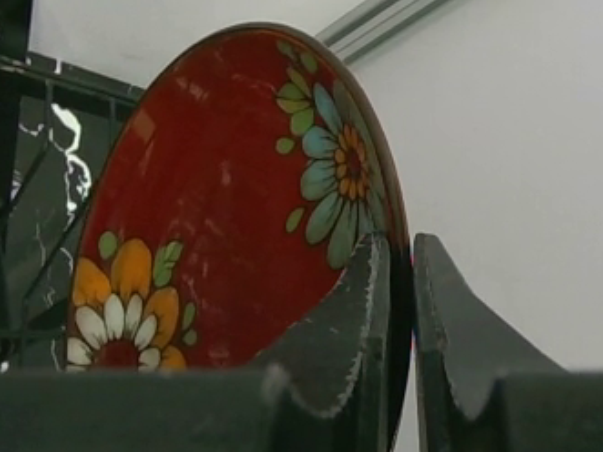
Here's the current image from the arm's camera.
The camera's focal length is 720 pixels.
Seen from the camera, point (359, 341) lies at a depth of 8.8 cm.
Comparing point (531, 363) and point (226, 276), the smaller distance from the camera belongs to point (531, 363).
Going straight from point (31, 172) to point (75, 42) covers 10.7 cm.
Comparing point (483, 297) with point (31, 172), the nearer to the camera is point (483, 297).
